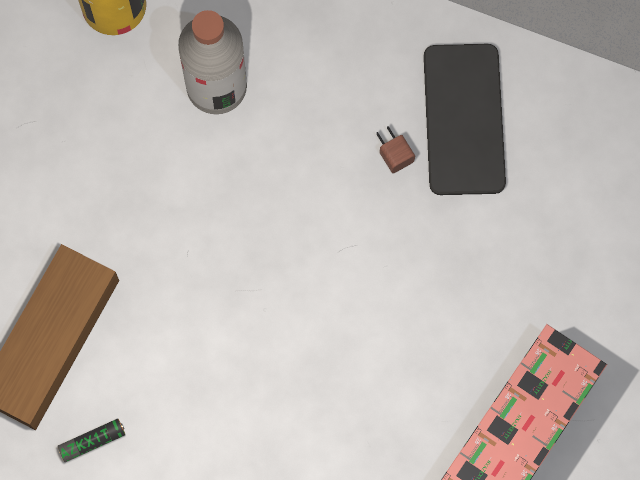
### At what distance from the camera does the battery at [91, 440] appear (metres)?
~1.76m.

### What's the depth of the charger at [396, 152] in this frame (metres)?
~1.83m.

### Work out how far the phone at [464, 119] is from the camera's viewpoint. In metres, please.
~1.86m.

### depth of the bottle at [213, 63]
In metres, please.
~1.74m.

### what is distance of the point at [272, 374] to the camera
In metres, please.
~1.80m.

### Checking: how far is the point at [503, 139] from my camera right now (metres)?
~1.86m.

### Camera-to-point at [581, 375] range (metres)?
~1.73m.

